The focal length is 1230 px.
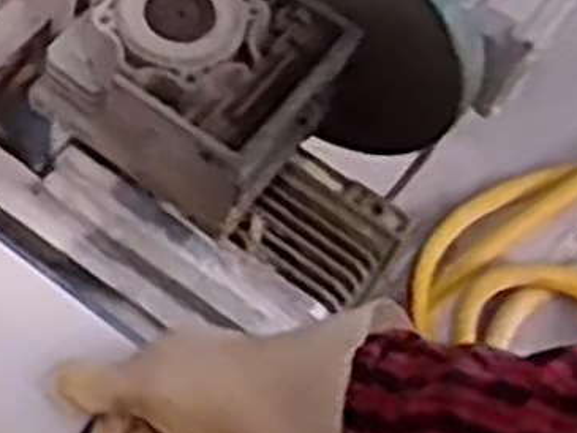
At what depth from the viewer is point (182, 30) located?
0.672 meters

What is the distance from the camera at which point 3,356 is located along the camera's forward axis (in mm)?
633

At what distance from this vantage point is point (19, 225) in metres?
0.724

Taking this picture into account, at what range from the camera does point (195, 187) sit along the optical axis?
2.213 ft

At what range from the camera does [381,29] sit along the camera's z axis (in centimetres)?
70.4

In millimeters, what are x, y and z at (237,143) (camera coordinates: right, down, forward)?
(-27, -39, 664)

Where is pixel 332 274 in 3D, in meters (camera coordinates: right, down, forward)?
(0.026, 0.035, 0.787)

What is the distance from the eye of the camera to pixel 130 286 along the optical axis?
28.19 inches

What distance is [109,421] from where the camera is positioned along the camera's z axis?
2.021ft

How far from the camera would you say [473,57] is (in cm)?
69.5

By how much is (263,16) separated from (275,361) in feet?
0.698

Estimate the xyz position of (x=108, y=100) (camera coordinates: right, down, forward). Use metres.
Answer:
(-0.100, -0.065, 0.682)

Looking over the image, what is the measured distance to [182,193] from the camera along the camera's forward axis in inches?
27.11
